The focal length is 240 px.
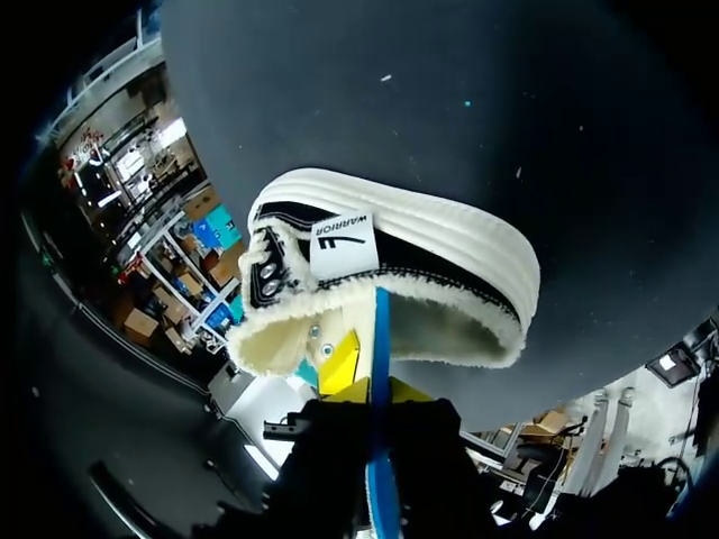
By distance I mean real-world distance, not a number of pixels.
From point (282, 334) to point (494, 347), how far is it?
13.3 cm

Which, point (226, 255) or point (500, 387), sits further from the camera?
point (226, 255)

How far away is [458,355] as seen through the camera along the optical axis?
0.122 meters

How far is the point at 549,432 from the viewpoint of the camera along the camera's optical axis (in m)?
1.153

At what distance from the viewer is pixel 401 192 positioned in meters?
0.127

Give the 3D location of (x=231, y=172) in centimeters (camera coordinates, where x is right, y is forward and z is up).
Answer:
(-20.7, 26.7, 16.6)

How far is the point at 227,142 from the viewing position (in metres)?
0.209

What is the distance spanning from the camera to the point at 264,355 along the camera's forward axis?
14.3cm

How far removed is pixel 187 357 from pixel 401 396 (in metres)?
4.647

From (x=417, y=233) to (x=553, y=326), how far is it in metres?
0.111

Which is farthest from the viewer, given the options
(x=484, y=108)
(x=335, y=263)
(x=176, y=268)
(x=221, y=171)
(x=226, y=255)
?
(x=176, y=268)

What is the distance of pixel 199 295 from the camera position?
8.297 feet

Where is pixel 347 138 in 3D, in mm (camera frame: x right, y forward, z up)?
(-17, 122, 90)

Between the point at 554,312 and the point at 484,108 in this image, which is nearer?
the point at 484,108

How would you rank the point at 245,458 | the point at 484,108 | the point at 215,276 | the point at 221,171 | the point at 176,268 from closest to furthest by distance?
the point at 484,108 → the point at 221,171 → the point at 176,268 → the point at 215,276 → the point at 245,458

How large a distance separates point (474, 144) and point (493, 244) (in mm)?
46

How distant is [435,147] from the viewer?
96 millimetres

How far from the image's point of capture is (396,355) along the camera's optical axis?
0.146 m

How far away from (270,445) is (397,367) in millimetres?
3953

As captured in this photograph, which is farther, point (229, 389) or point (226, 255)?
point (229, 389)

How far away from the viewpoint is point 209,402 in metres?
3.332

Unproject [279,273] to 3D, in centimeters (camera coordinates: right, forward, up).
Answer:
(-5.3, 12.3, 0.7)

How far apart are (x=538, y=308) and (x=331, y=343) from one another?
0.141 metres
